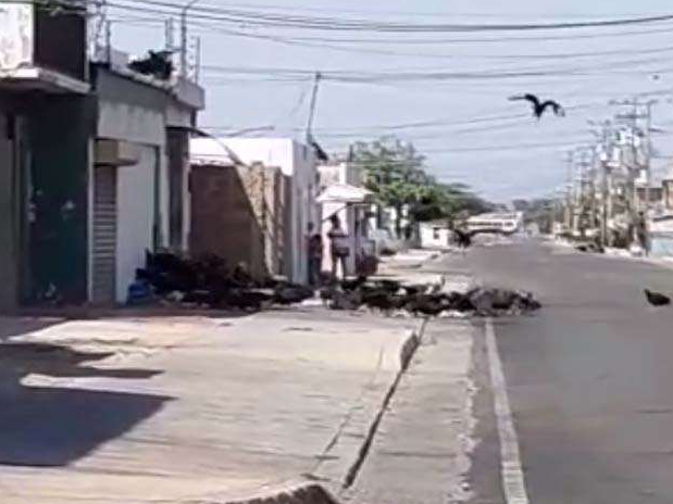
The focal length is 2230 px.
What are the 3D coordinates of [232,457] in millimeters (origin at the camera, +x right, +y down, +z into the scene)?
(-737, 1455, 15779)

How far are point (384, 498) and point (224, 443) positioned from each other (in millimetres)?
2333

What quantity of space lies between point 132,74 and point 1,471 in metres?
28.6

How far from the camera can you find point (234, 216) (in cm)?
5507

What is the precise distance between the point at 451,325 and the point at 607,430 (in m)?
21.0

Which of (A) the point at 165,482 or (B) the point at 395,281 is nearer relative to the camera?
(A) the point at 165,482

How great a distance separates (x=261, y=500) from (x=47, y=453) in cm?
264

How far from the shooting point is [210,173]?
54755mm

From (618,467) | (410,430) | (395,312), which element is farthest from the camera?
(395,312)

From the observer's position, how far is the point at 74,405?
739 inches

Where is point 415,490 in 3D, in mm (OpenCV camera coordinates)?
(537, 1615, 15125)

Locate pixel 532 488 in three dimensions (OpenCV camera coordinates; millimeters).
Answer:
(1295, 1565, 14803)

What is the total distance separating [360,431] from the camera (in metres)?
18.6

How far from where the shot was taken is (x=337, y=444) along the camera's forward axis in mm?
17394

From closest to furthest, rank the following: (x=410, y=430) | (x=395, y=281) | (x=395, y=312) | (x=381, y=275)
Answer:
(x=410, y=430) < (x=395, y=312) < (x=395, y=281) < (x=381, y=275)

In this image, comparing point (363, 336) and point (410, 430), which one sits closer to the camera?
point (410, 430)

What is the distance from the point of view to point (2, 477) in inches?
524

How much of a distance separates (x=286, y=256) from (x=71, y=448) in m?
42.0

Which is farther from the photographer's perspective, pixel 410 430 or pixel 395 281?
pixel 395 281

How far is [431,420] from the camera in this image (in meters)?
20.7

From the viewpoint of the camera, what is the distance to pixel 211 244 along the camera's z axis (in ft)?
179

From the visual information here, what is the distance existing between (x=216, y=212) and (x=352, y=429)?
119ft

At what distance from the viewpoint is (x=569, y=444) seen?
17909 millimetres
